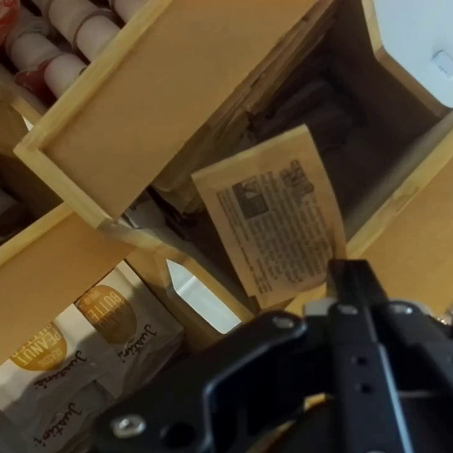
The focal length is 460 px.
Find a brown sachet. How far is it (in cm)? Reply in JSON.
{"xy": [277, 221], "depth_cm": 17.8}
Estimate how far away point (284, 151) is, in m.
0.17
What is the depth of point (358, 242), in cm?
19.5
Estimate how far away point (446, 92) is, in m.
2.12
